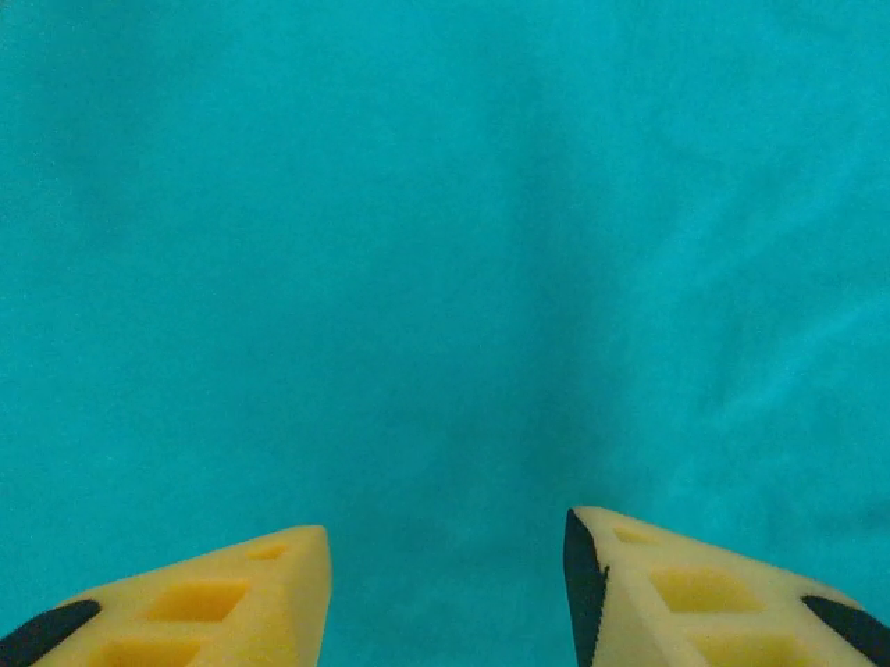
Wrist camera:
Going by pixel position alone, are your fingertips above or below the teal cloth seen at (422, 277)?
below
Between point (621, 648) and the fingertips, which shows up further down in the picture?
point (621, 648)
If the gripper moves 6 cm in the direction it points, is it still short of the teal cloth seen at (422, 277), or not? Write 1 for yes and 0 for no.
0
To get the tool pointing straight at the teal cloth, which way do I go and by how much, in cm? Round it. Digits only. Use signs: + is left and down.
[0, -3]
